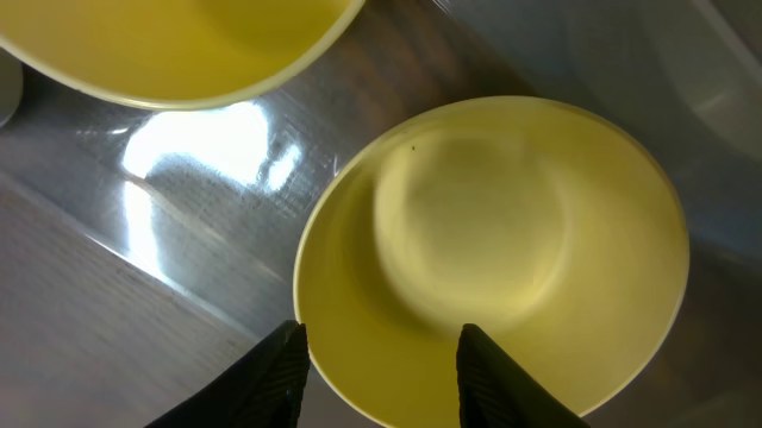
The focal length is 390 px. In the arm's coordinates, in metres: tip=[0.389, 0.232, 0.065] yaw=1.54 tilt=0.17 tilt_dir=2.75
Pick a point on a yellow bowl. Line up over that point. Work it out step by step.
Yellow bowl: at (495, 221)
Going straight down, the gripper lands at: (368, 249)
Gap right in the picture ~ 0.054 m
Gap up in the picture ~ 0.011 m
Picture right, in the arm's axes = (cos(yaw), sin(yaw)) = (cos(1.54), sin(1.54)) = (0.031, 1.000)
Picture up, in the arm's axes = (-sin(yaw), cos(yaw)) = (-1.000, 0.031)
Move = gap right * picture right + gap up * picture up = 0.054 * (0.031, 1.000) + 0.011 * (-1.000, 0.031) = (-0.009, 0.054) m
Goal = tip + move = (0.389, 0.232) + (-0.009, 0.054) = (0.380, 0.286) m
Length of the move = sqrt((-0.009)**2 + 0.054**2) = 0.055 m
Lined up before moving (within 0.02 m)? 0.055 >= 0.02, so no
